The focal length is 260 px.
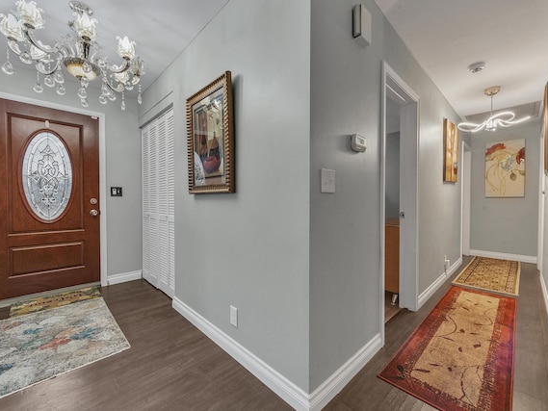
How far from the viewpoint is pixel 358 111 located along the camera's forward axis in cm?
165

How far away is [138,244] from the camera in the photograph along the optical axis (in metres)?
3.57

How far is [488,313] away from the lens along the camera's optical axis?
2474 millimetres

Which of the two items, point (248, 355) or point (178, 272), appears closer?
point (248, 355)

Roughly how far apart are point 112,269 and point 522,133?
6.79 metres

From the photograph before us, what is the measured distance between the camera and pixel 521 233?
4.41m

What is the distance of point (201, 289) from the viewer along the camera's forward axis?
2.19 meters

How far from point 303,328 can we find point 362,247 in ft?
2.25

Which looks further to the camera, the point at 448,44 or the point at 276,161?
the point at 448,44

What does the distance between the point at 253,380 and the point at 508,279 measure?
3764 mm

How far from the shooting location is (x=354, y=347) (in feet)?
5.48

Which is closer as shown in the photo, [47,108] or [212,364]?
[212,364]

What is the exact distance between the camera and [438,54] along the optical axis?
7.91 ft

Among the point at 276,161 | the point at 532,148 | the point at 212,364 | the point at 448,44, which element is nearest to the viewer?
the point at 276,161

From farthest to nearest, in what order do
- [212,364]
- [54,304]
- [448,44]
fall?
[54,304], [448,44], [212,364]

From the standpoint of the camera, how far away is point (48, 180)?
292 centimetres

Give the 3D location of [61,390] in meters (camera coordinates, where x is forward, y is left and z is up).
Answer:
(1.52, 1.26, -1.09)

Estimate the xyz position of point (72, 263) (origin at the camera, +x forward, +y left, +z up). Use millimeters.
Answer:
(3089, 2421, -695)

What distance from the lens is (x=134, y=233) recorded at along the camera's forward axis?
3546 mm

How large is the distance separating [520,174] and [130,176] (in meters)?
6.24

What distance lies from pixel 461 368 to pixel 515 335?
2.72 feet

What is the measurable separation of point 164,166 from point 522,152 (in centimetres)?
572

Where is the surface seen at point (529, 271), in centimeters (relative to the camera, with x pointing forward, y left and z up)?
(380, -378, -99)
